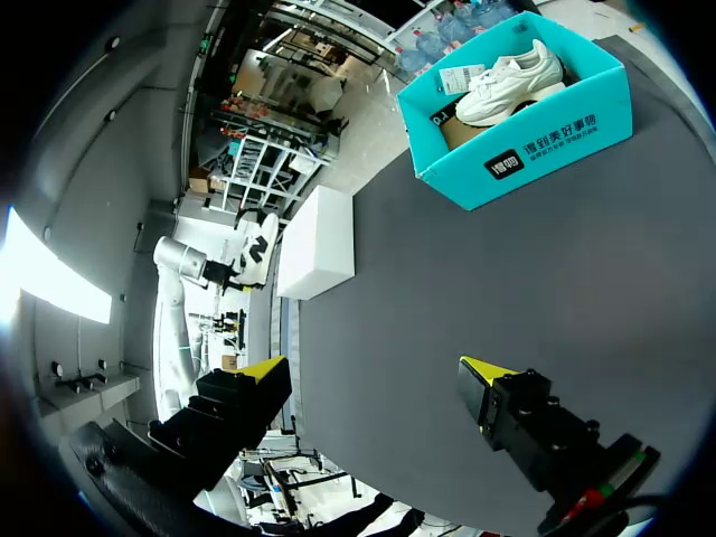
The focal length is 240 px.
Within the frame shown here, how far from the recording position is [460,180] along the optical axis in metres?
0.343

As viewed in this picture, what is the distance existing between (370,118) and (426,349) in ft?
9.913

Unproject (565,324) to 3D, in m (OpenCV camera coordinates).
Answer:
(0.283, 0.074, 0.258)

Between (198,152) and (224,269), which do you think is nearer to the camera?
(224,269)

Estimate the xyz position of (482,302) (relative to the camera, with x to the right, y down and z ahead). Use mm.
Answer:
(192, 48, 385)

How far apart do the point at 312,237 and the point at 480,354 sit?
55.4 centimetres

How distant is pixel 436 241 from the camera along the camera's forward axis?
1.618 feet

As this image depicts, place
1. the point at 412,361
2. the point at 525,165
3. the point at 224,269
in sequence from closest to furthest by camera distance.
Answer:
the point at 525,165 < the point at 412,361 < the point at 224,269

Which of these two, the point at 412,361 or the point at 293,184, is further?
the point at 293,184

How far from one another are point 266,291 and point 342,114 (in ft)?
11.152

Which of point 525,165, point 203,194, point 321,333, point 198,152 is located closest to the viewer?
point 525,165

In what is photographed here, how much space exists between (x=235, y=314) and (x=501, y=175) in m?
4.146

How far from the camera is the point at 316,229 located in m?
0.681

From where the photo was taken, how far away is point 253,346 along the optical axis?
6.695 feet

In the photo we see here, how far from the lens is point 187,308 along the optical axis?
3.222m

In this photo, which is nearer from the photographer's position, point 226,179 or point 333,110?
point 226,179

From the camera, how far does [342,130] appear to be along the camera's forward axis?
127.17 inches

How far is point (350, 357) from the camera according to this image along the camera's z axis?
2.222 ft

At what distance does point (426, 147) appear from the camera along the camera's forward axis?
1.312 ft

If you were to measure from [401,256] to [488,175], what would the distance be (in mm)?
301

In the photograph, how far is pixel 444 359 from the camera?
42.5 centimetres

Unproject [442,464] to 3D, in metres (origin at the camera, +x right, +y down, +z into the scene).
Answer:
(0.141, 0.396, 0.358)

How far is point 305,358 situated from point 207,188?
453.8cm
